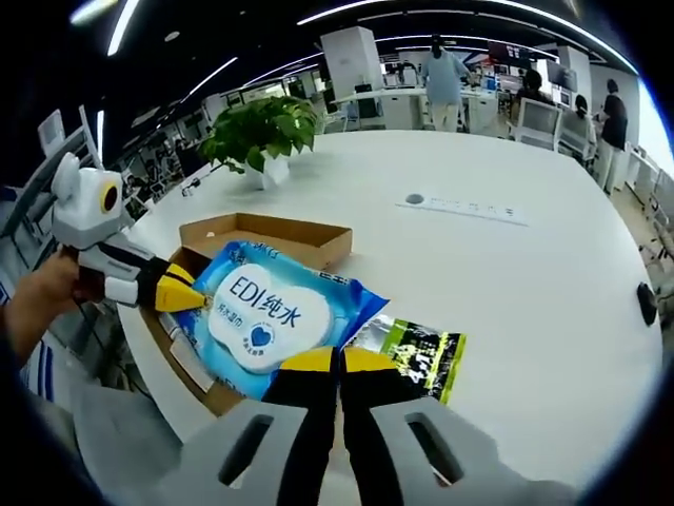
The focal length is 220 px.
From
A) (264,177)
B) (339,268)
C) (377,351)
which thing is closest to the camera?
(377,351)

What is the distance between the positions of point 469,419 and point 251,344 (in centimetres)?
22.8

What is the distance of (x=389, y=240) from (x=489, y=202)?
0.809ft

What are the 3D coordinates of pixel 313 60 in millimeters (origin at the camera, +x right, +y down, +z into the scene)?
(-652, -4956, 4252)

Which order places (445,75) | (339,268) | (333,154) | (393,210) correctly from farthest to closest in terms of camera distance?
(445,75) > (333,154) > (393,210) > (339,268)

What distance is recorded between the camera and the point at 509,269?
26.7 centimetres

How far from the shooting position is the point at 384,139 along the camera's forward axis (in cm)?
78.9

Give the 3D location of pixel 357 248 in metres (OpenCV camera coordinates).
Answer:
(0.033, -0.002, 0.380)

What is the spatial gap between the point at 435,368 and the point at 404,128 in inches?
123.82

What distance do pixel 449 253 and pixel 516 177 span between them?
1.246ft

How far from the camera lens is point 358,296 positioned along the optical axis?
0.458 feet

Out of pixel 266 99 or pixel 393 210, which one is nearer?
pixel 393 210

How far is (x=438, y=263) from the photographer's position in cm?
31.4

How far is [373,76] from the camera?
3991 mm

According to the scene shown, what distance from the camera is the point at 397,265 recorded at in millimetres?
331

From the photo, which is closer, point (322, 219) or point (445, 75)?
point (322, 219)

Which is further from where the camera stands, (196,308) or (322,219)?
(322,219)

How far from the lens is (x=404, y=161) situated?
60.0 centimetres

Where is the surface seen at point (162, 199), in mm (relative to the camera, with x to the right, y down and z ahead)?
(-1231, -348, 1175)

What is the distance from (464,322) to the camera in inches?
9.32

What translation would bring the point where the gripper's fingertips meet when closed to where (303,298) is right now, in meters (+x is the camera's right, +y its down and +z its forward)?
(-0.035, -0.021, 0.024)

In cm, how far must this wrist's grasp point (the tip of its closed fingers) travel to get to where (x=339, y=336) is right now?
1.1

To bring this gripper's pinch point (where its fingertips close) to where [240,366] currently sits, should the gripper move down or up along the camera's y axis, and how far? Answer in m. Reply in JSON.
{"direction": "down", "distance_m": 0.025}

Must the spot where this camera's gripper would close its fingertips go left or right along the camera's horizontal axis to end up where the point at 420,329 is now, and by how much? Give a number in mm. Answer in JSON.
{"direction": "right", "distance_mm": 90}

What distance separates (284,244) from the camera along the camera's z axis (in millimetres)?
395

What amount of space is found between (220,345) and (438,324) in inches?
9.46

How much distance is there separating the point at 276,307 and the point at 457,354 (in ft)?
0.677
